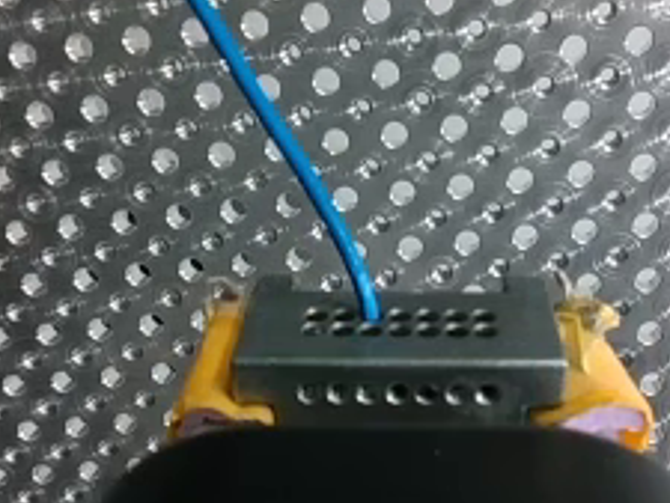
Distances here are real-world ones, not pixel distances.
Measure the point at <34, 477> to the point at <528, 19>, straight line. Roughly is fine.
26 cm
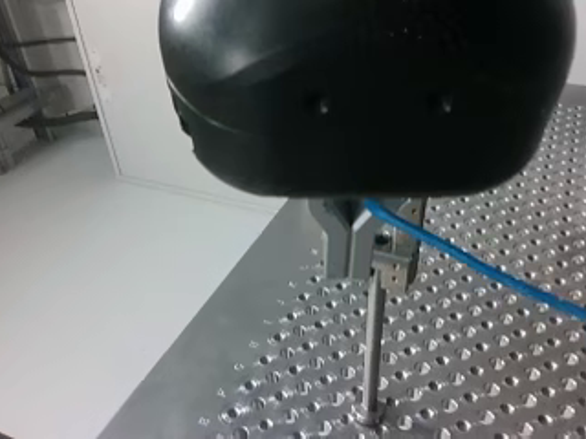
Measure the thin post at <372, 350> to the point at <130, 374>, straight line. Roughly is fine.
104 cm
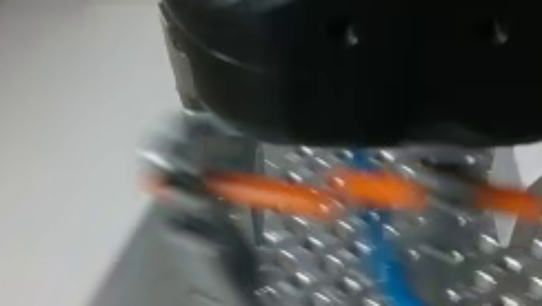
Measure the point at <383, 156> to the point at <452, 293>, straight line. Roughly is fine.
8 cm
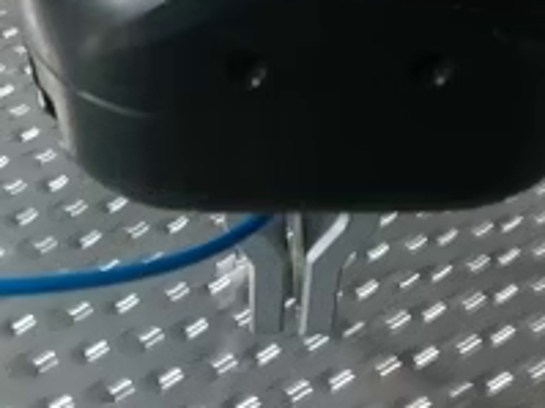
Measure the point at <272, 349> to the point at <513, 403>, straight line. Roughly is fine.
6 cm
